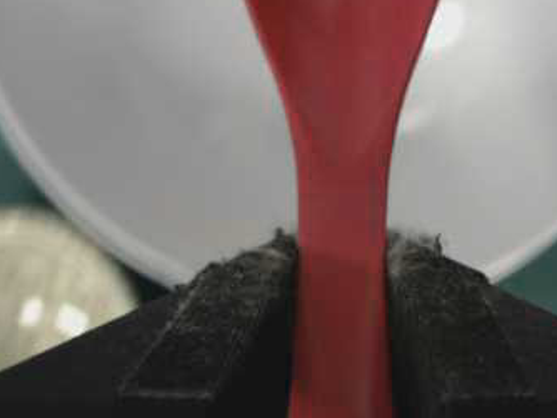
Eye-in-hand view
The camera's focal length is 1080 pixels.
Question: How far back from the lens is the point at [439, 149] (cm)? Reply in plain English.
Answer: In this image, the depth of the point at [439, 149] is roughly 25.9 cm.

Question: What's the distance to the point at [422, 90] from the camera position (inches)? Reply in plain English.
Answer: From the lens, the point at [422, 90] is about 10.5 in away.

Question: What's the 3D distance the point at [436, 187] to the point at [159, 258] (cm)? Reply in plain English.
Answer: The Euclidean distance from the point at [436, 187] to the point at [159, 258] measures 6.6 cm.

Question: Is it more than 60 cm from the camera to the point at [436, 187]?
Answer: No

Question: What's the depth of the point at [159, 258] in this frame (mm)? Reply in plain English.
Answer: The point at [159, 258] sits 244 mm from the camera.

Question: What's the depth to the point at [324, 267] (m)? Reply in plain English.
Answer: The range from the camera to the point at [324, 267] is 0.155 m.

